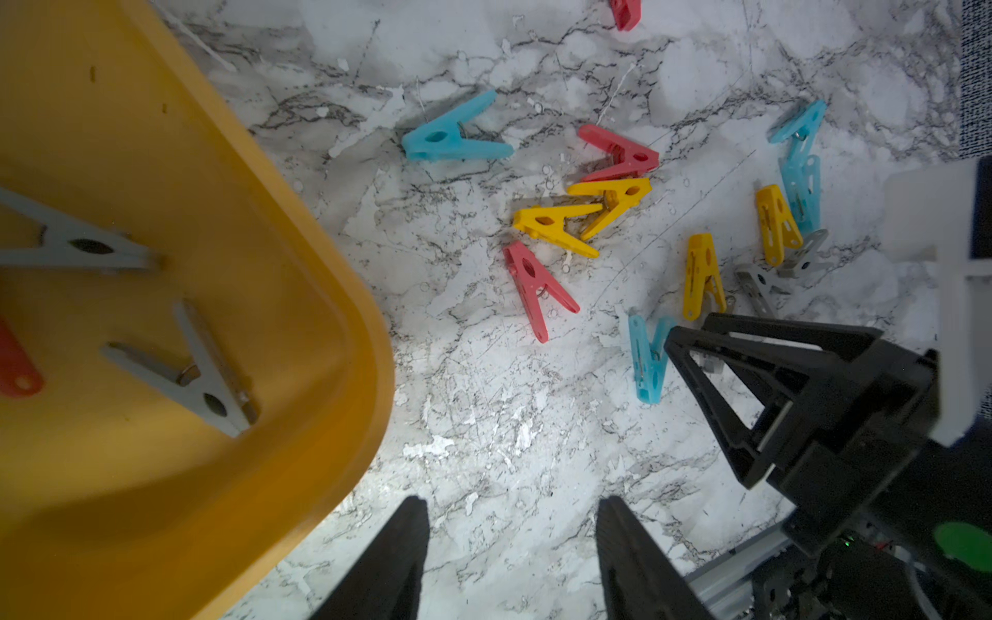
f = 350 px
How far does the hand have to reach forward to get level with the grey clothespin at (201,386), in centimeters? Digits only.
4.8
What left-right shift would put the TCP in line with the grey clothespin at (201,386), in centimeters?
left: 12.0
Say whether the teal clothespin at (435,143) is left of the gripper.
yes
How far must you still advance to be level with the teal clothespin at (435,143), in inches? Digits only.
4.6
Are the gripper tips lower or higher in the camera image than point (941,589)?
higher
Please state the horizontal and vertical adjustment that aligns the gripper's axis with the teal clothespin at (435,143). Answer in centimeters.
left: 3.2 / up: 8.2
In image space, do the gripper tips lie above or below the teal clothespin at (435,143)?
below
